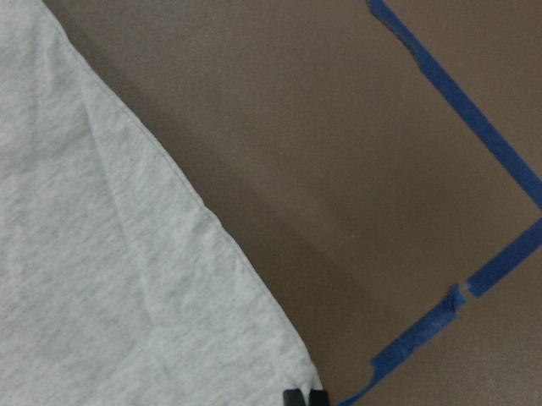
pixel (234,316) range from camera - 17.2 centimeters
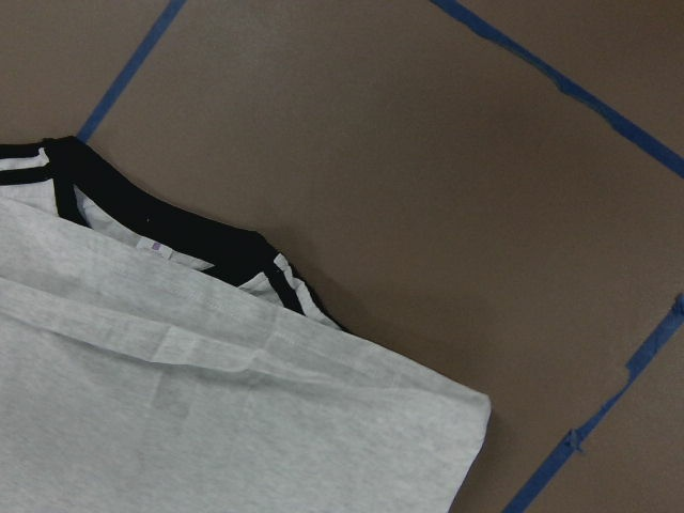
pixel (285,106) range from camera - 34.4 centimeters
